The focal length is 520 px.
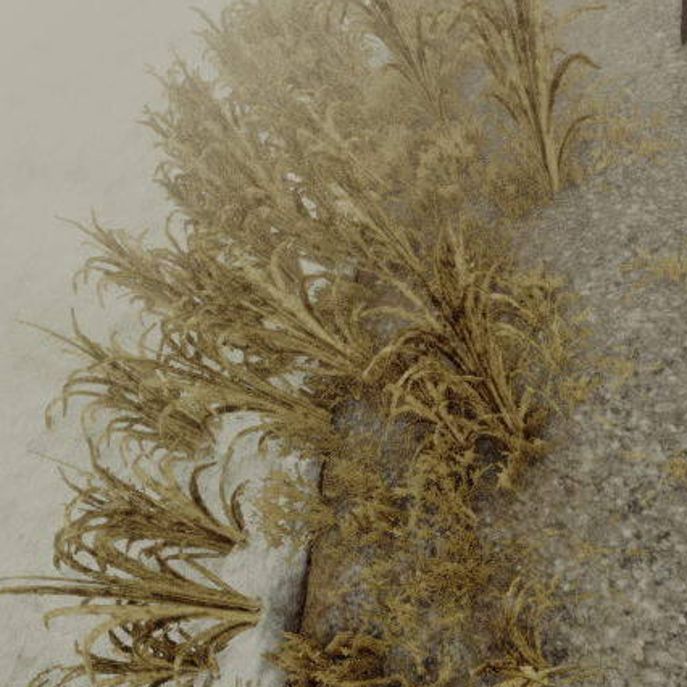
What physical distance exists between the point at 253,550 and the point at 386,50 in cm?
747

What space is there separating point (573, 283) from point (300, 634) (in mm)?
3117

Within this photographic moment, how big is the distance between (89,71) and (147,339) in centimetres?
1550

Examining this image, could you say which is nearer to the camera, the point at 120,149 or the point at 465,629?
the point at 465,629

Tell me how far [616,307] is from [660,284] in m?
0.32

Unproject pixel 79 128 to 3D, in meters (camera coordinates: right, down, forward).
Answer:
(-7.13, -5.89, 14.43)

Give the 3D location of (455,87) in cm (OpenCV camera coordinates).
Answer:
(133, -300, 591)

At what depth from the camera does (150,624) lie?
3.24 meters

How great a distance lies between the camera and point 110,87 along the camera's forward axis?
1541 cm

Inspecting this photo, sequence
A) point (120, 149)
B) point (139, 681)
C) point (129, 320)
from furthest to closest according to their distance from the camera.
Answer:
1. point (120, 149)
2. point (129, 320)
3. point (139, 681)

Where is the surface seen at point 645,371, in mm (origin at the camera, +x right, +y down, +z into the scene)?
(1899, 175, 3120)

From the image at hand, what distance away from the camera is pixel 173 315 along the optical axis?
3.76 m

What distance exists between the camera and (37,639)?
5.01 meters

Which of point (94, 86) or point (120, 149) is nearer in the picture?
point (120, 149)

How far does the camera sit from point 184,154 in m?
6.15

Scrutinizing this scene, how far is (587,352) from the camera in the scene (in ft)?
11.1

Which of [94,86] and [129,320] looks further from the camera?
[94,86]

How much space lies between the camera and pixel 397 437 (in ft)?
12.3

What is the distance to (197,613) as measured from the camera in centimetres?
350

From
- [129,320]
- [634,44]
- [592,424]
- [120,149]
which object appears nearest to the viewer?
[592,424]

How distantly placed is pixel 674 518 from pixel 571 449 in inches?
25.1

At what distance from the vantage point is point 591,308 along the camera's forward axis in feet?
11.7
